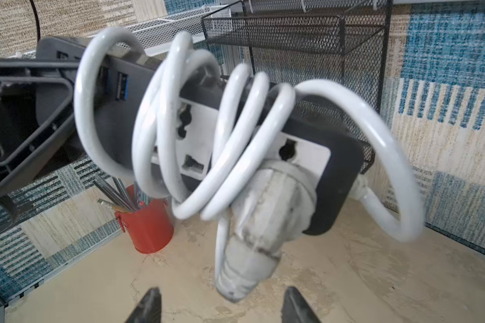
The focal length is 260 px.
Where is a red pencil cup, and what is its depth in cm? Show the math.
Pixel: (148, 226)
Edges: (128, 234), (169, 220)
Size in the image = √((169 - 128)² + (234 - 220)²) = 43 px
True size ≈ 8.7 cm
Depth = focal length × true size / size in the image = 260 × 8.7 / 43 = 52.6 cm
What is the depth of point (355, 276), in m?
0.45
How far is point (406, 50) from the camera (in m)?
0.42
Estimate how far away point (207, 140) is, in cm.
11.3
